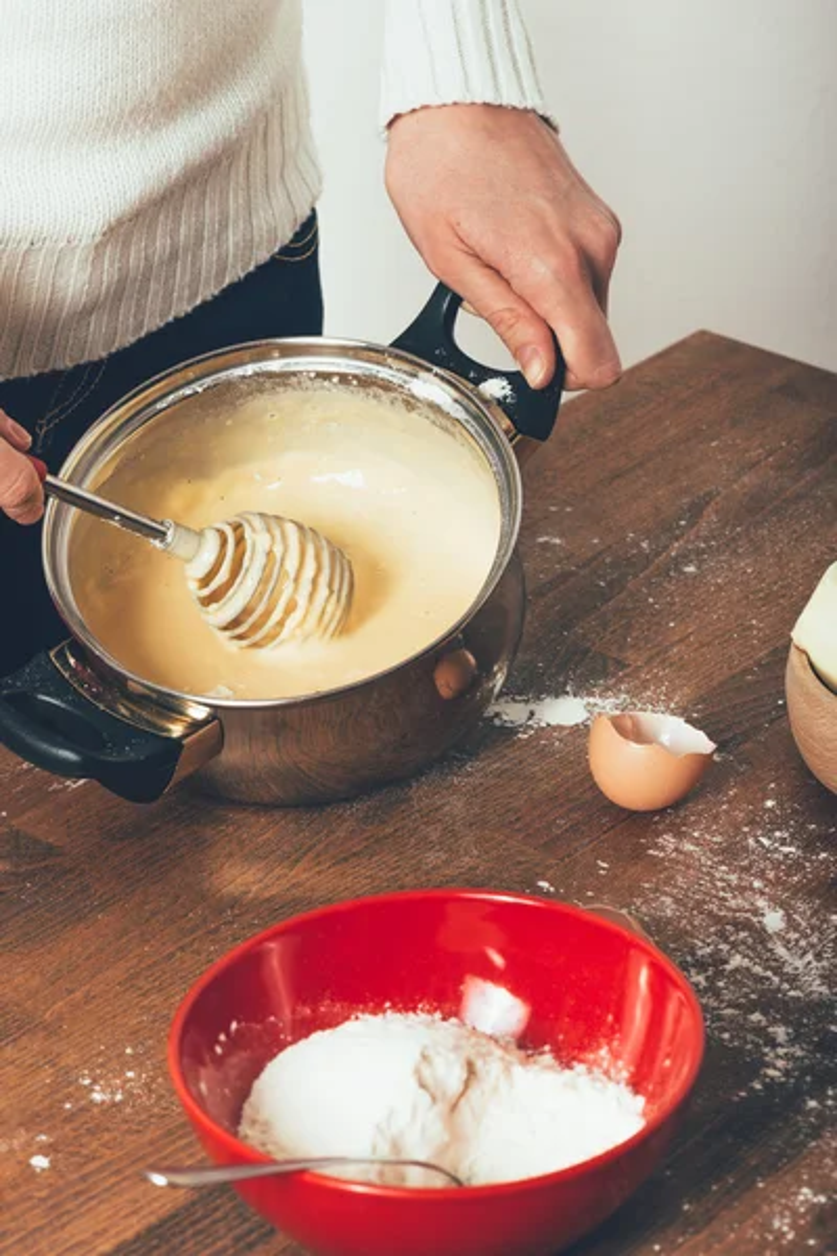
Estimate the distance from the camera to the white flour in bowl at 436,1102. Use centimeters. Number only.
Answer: 82.1
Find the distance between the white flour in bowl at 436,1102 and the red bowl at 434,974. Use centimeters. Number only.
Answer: 7.2
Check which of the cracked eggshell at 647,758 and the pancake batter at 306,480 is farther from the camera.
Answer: pancake batter
